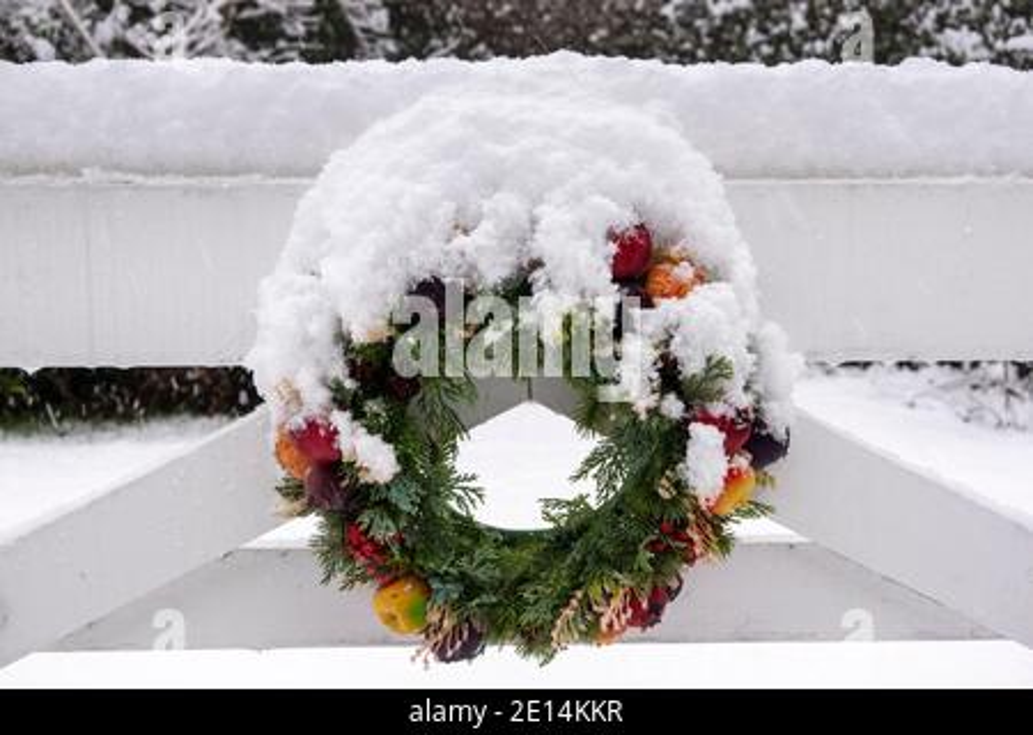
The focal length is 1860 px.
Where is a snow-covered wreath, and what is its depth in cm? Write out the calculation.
Location: (542, 290)
Endpoints: (492, 97), (547, 658)
Size in the image = sqrt((547 - 492)^2 + (658 - 97)^2) = 564 px
Physical size ≈ 40.0 cm
Distance from the camera = focal length * physical size / size in the image = 1860 * 40.0 / 564 = 131.9 cm
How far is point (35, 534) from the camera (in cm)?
143.5
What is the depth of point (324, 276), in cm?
130.1
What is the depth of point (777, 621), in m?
1.701
